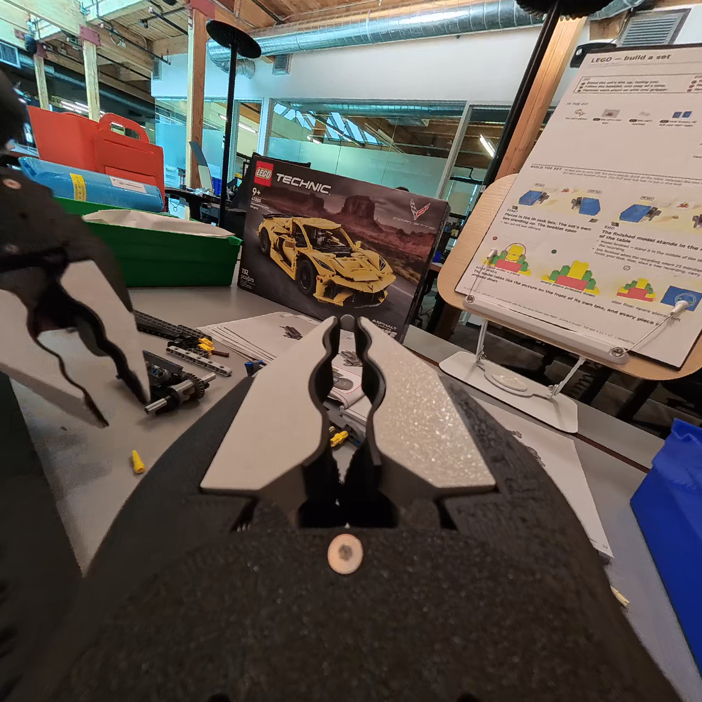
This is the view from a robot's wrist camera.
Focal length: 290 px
Query: Tell me the distance from the viewpoint to the point at (207, 305). In inches, please.
Result: About 20.7 in.
Query: Along the viewing direction, how far away is the point at (434, 151) in inches?
Result: About 153.7 in.
Query: As seen in the photo, which lies farther from the camera: the point at (229, 87) or the point at (524, 306)?
Result: The point at (229, 87).
Query: Is the point at (177, 278) more remote from the camera than the point at (553, 417)? Yes or no?
Result: Yes.
Query: Could you work out the distance between the point at (542, 225) and the point at (207, 305) in inches?
Result: About 22.1 in.
Query: What is the Euclidean distance between the point at (177, 278) and the point at (524, 306) in inches?
Result: About 23.6 in.
Query: How much distance lies between the point at (434, 151) and the point at (553, 417), point to point in inches?
Result: About 176.3 in.
